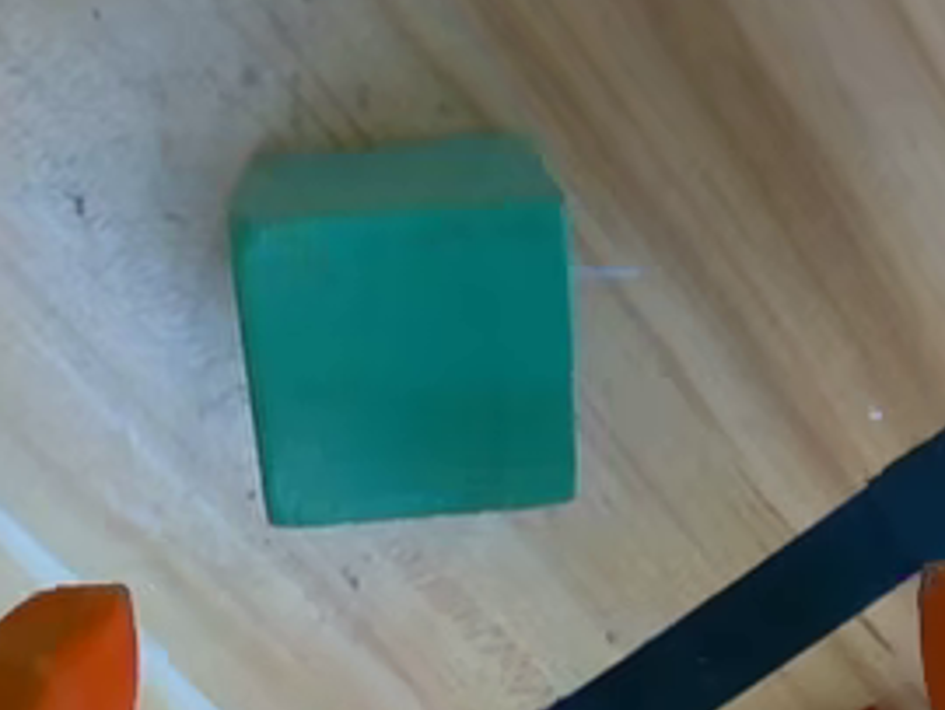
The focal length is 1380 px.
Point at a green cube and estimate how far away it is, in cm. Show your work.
Pixel: (404, 274)
Edges: (246, 342), (567, 316)
Apparent size = sqrt((567 - 246)^2 + (342 - 316)^2) = 322 px
Actual size ≈ 3.9 cm
Depth = focal length * actual size / apparent size = 1380 * 3.9 / 322 = 16.7 cm
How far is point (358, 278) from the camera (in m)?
0.164
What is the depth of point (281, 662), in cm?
23.5
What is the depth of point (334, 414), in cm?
17.1
